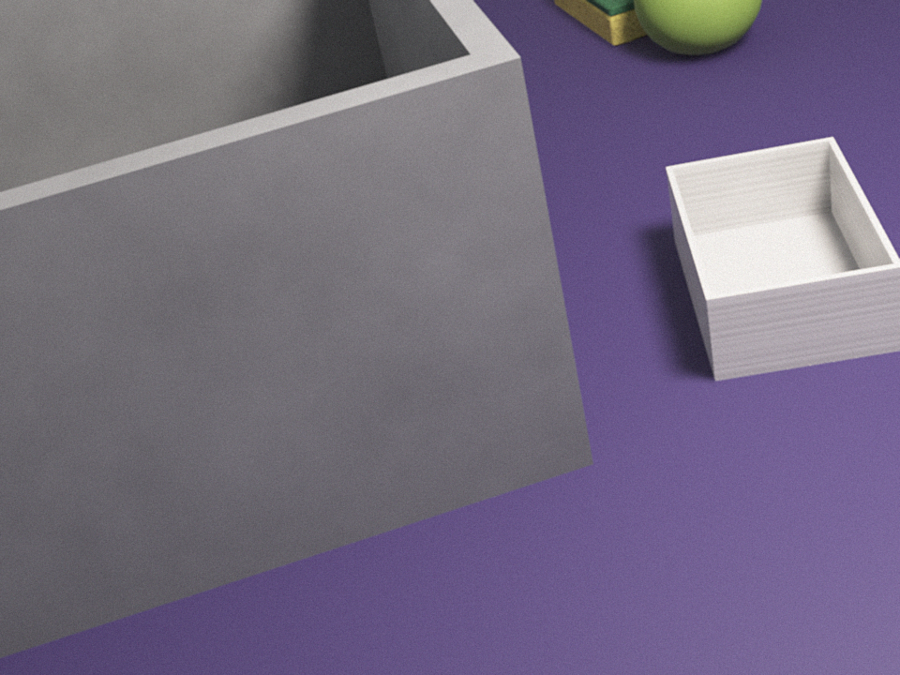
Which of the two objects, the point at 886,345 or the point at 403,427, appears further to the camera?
the point at 886,345

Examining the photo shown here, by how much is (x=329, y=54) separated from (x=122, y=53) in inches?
3.92

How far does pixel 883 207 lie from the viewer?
63.0 centimetres

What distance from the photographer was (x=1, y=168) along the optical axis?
26.06 inches

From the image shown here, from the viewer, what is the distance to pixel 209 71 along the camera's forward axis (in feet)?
2.174

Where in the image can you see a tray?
(778, 242)

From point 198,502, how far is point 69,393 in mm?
65

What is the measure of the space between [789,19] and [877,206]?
0.226 meters

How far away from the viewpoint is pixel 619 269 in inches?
24.87

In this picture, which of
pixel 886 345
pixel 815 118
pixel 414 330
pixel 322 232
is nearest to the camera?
pixel 322 232

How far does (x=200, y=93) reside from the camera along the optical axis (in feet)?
2.189

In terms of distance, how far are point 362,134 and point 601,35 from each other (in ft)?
1.472

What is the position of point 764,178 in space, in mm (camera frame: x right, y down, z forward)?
(143, -72, 620)

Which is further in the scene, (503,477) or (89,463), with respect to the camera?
(503,477)

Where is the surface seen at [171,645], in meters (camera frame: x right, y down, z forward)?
(-0.100, 0.110, 0.490)

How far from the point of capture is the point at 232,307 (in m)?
0.450

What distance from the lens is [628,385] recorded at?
1.837 ft

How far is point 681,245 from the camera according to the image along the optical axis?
0.609 m
